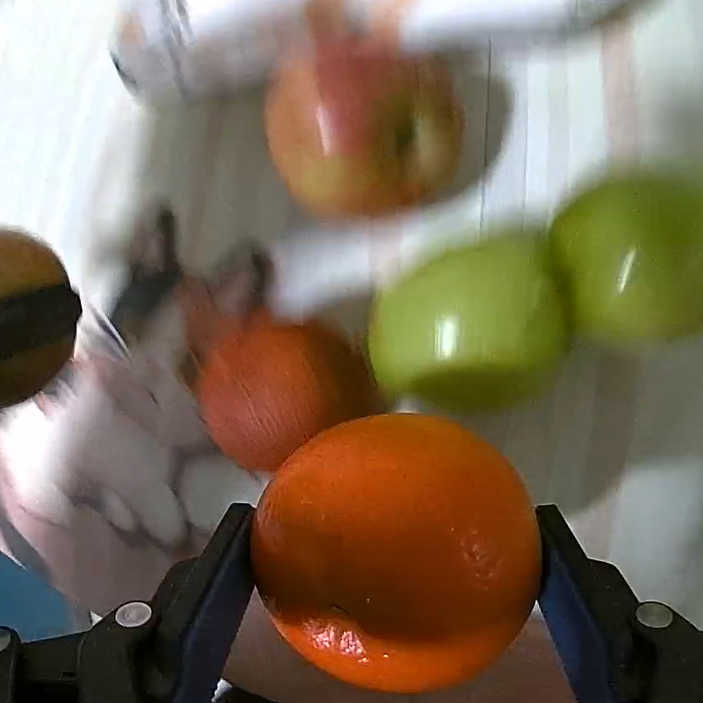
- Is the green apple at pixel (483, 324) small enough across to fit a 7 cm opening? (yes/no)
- Yes
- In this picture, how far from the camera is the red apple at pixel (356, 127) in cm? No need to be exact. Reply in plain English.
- The camera's distance to the red apple at pixel (356, 127) comes out to 12 cm.
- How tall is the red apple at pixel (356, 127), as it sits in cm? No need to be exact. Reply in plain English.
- In this pose, the height of the red apple at pixel (356, 127) is 6 cm.
